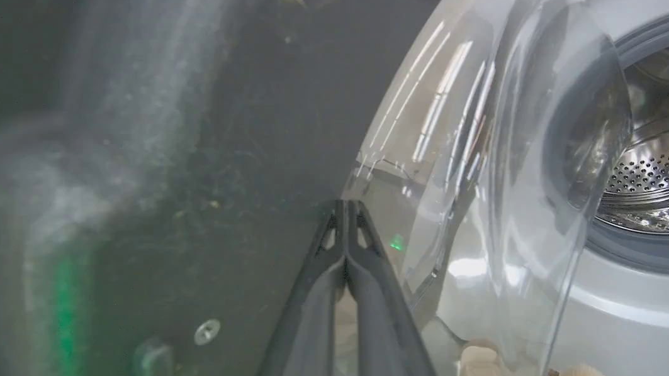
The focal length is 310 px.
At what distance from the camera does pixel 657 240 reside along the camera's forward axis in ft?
1.294

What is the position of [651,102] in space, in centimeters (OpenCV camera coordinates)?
(64.4, -17.5, 56.4)

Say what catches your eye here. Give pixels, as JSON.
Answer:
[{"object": "glass bowl", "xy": [488, 162]}, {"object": "black door", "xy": [204, 129]}]

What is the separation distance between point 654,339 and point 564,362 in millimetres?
150

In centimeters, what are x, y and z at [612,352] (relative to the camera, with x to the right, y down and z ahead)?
(45.1, 26.9, 45.2)

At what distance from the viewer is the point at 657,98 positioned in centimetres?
55.5

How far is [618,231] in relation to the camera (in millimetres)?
416

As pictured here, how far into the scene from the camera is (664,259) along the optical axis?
0.378 meters

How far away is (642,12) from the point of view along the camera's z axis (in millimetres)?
300

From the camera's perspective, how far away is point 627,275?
411mm

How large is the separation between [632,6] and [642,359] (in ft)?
1.687

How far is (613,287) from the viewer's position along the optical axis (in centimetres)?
42.7

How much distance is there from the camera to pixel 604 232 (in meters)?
0.415
